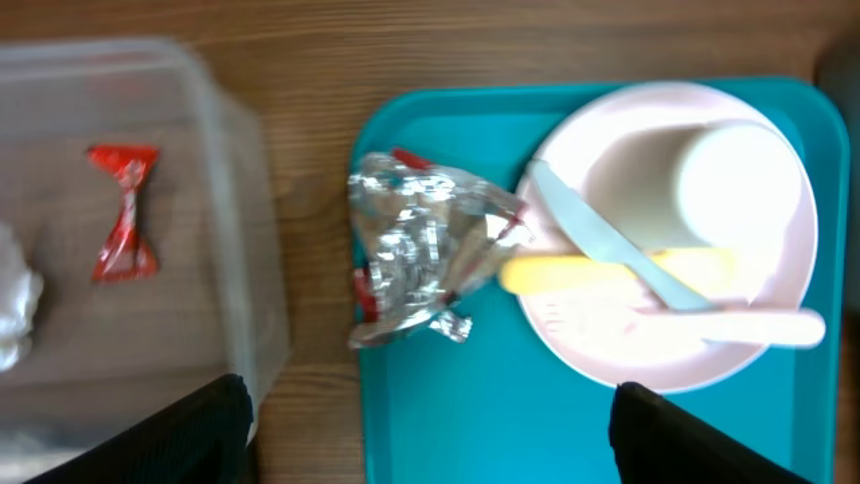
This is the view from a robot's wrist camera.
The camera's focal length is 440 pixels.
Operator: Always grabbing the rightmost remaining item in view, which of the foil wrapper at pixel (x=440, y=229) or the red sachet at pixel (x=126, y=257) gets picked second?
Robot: the red sachet
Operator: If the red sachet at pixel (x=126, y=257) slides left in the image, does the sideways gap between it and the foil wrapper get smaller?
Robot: no
